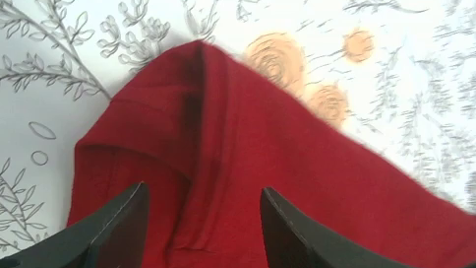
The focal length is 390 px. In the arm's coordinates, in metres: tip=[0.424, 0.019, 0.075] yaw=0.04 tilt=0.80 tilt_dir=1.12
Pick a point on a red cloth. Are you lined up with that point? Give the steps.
Red cloth: at (200, 129)
Going straight down, the gripper lands at: (155, 164)
Error right in the image ≈ 0.019 m
Error up in the image ≈ 0.018 m
Image right, in the arm's axes = (cos(yaw), sin(yaw)) = (cos(0.04), sin(0.04)) = (0.999, 0.040)
Image up, in the arm's axes = (-sin(yaw), cos(yaw)) = (-0.040, 0.999)
Move = error right × image right + error up × image up = 0.019 × (0.999, 0.040) + 0.018 × (-0.040, 0.999) = (0.018, 0.019) m
Target = tip + move = (0.424, 0.019) + (0.018, 0.019) = (0.442, 0.038) m
Distance to move = √(0.018² + 0.019²) = 0.026 m
Lined up (within 0.02 m)? 0.026 ≥ 0.02, so no
